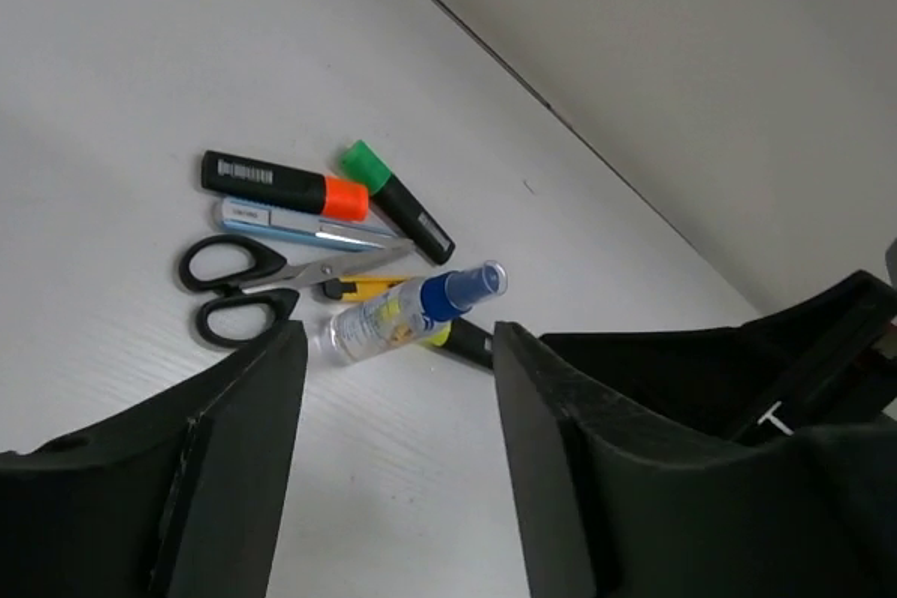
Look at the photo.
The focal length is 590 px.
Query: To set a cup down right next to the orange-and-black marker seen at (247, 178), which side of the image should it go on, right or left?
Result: left
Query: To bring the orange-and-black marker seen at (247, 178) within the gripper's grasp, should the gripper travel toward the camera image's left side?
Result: yes
